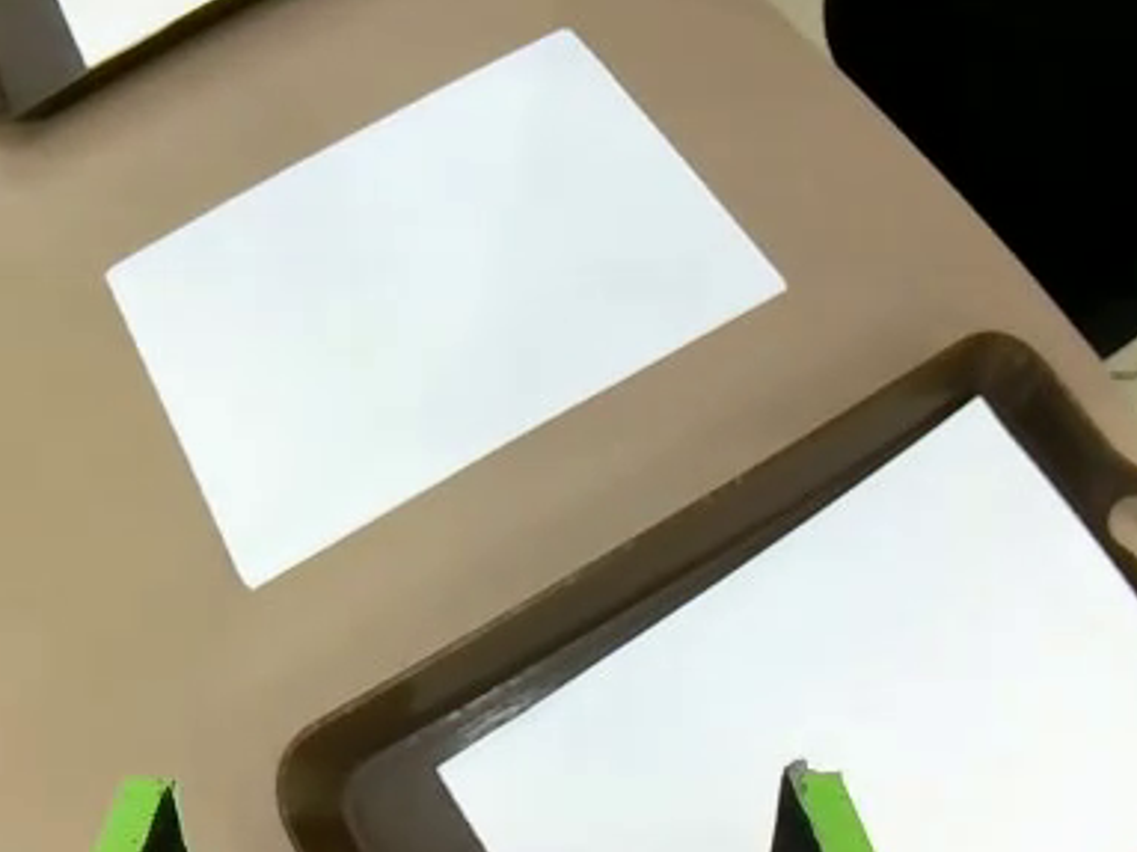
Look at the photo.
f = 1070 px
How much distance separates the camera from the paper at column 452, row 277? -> 53.0 cm
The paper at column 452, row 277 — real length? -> 29.3 cm
